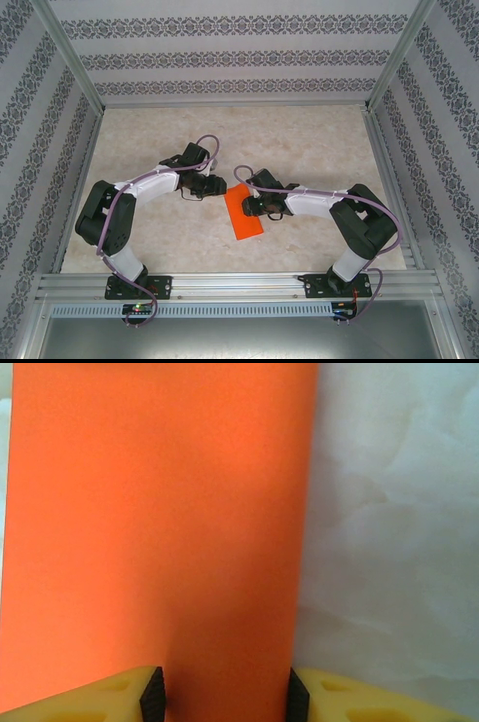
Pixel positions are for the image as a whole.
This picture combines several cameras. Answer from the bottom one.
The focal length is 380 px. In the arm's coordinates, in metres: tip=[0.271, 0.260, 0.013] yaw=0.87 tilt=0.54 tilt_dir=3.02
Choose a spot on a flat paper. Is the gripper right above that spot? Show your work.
Flat paper: at (157, 488)
Where the gripper would land: (226, 684)
Error right in the image ~ -0.019 m
Error up in the image ~ 0.048 m
Image right, in the arm's axes = (cos(yaw), sin(yaw)) = (cos(0.87), sin(0.87)) = (0.645, 0.764)
Image up, in the arm's axes = (-sin(yaw), cos(yaw)) = (-0.764, 0.645)
Move = error right * image right + error up * image up = -0.019 * (0.645, 0.764) + 0.048 * (-0.764, 0.645) = (-0.049, 0.016) m
Target = tip + move = (0.271, 0.260) + (-0.049, 0.016) = (0.222, 0.276) m
Length of the move = sqrt((-0.049)**2 + 0.016**2) = 0.052 m
Lined up (within 0.02 m)? 0.052 >= 0.02, so no
